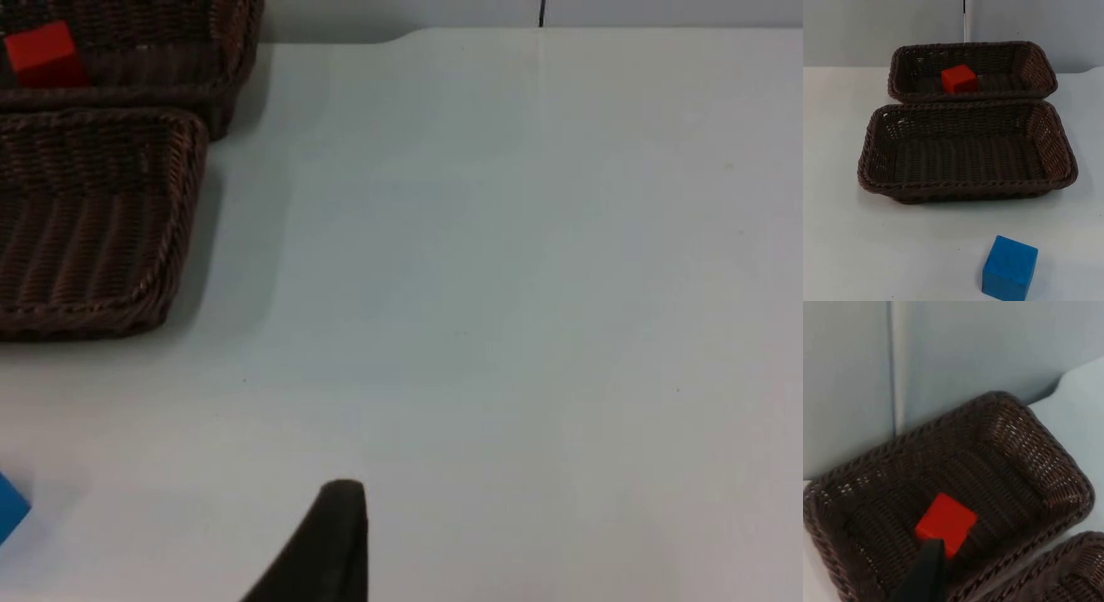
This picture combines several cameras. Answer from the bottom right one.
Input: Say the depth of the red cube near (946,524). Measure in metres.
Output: 0.402 metres.
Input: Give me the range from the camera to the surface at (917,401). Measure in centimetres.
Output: 46.1 centimetres.
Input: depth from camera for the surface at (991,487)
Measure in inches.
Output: 19.1 inches.
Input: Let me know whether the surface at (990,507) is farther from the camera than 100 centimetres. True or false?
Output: False.
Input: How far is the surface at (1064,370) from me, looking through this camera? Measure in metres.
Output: 0.601 metres.
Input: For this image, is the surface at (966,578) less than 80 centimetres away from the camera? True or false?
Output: True.
